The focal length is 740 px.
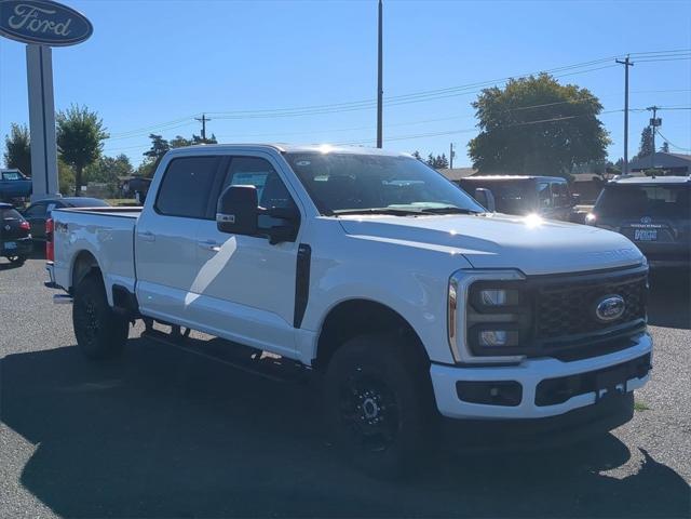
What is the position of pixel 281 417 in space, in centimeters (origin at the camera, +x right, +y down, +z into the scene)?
(-51, 126, 587)

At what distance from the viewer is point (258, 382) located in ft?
22.7

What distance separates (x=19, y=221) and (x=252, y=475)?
46.5ft

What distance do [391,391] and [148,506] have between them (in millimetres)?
1545

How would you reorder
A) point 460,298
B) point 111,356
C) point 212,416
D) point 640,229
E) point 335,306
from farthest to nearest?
point 640,229 > point 111,356 > point 212,416 > point 335,306 > point 460,298

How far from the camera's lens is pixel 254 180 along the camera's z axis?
577 centimetres

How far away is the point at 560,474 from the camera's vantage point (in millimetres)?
4676

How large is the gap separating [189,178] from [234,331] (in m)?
1.59

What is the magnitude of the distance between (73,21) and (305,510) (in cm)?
2503

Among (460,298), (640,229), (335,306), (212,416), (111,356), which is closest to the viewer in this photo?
(460,298)

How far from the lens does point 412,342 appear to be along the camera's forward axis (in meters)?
4.50

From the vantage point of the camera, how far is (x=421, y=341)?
421 cm

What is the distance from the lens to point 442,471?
4.70 metres

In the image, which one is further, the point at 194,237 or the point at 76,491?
the point at 194,237

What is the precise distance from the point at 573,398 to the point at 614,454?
1.15 metres

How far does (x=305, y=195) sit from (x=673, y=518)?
3.02m

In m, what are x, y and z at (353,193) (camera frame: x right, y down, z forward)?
(0.06, -0.49, 5.38)

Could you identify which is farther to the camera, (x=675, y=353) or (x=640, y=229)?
(x=640, y=229)

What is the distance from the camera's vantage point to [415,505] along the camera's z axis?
422cm

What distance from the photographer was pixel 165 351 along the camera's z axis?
8.12 m

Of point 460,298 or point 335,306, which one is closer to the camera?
point 460,298

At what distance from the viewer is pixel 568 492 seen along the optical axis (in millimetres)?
4398

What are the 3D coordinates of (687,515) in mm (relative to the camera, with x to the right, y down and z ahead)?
(1898, 1418, 4082)
